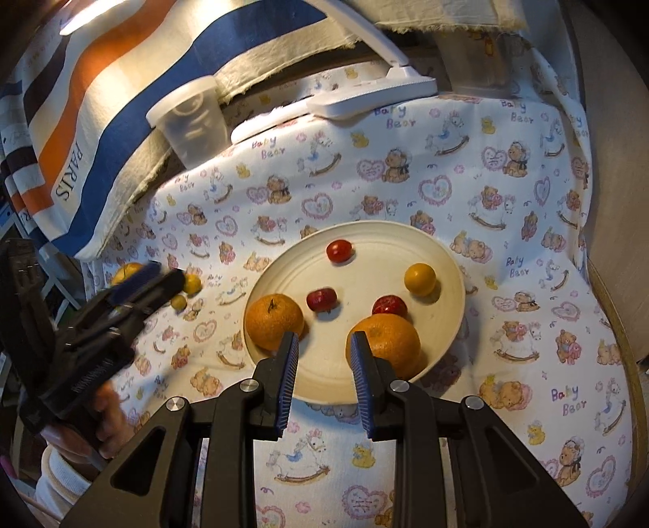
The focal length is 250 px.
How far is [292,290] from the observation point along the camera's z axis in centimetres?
25.5

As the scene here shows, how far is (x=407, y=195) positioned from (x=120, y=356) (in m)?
0.276

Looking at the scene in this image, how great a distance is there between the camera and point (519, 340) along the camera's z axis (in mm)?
153

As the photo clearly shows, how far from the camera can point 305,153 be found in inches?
8.99

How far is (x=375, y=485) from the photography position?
0.370 ft

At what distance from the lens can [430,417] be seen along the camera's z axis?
6.2 cm

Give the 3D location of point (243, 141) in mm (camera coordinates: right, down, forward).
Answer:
(-100, -164, 265)

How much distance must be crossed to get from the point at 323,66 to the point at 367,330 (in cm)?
32.7

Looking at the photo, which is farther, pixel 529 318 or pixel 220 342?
pixel 220 342

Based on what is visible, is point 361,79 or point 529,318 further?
point 361,79

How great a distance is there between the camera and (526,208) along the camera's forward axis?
0.610ft

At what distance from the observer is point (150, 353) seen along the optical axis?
260mm

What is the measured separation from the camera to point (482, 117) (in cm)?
16.5

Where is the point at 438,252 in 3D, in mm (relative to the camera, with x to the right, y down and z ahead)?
(103, -20, 208)

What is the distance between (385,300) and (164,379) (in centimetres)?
25.1

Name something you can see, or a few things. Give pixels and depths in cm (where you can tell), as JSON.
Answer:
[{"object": "striped towel", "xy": [81, 134]}, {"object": "small yellow fruit", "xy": [420, 278], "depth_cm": 19.1}, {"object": "red tomato", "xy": [339, 251], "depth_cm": 25.7}, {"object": "cream plate", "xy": [450, 260], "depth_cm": 19.3}, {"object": "bear-print cloth", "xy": [507, 325], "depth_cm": 16.8}, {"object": "clear plastic cup", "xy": [189, 118]}]

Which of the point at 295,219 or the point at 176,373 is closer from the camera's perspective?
the point at 176,373

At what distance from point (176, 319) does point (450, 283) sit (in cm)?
32.8
